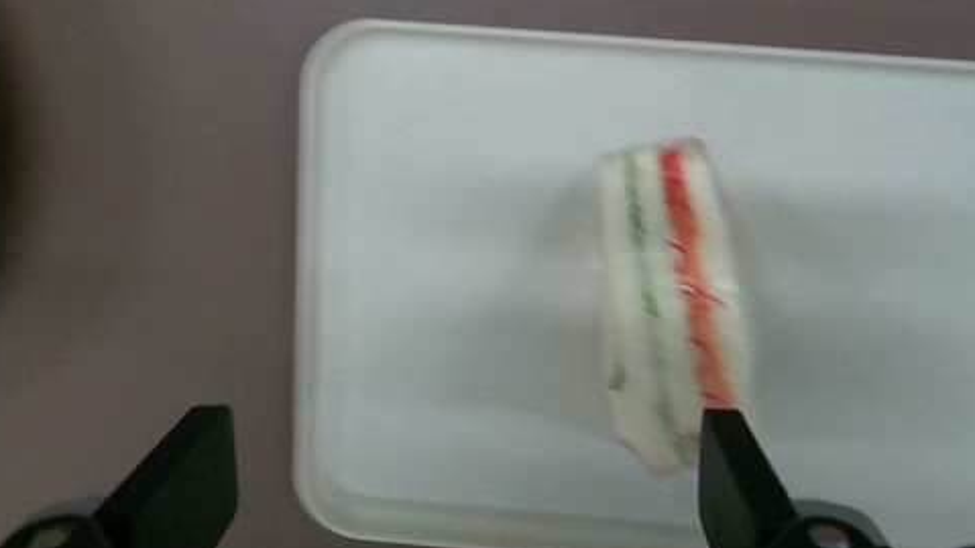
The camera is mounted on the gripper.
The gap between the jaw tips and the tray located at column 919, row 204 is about 29 cm.
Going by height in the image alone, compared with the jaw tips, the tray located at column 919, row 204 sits higher.
